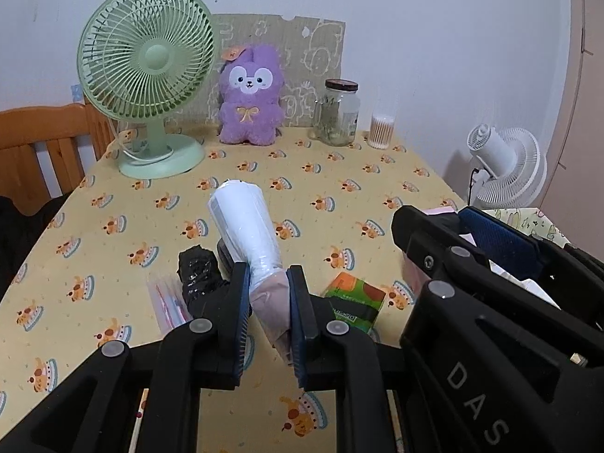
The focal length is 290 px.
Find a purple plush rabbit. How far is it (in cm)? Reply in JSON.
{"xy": [250, 101], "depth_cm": 56.2}
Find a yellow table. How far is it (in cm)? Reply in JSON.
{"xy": [308, 179], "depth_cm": 48.6}
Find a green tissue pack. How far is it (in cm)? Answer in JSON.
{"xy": [354, 302], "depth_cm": 24.7}
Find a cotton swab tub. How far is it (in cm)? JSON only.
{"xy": [382, 131], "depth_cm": 60.4}
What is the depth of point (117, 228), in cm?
35.8
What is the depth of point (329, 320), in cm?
8.2
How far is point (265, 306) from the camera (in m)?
0.11
